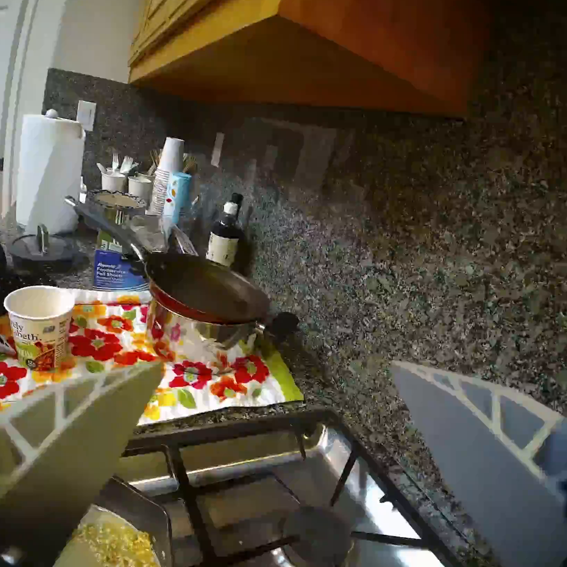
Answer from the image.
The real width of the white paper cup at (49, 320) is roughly 0.074 metres.
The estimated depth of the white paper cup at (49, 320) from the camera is 0.406 metres.
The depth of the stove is 0.313 metres.
